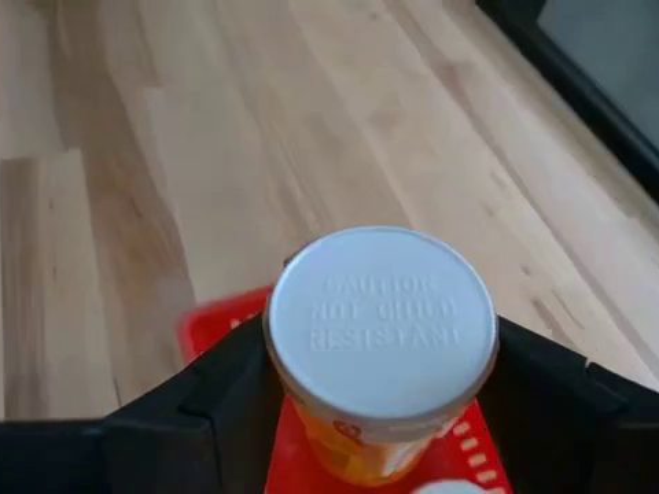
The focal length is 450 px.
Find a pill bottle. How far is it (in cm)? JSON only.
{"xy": [382, 320], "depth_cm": 8.9}
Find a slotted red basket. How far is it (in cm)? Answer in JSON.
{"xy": [224, 313], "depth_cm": 17.1}
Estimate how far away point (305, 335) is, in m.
0.087
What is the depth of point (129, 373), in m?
0.207
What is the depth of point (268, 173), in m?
0.283
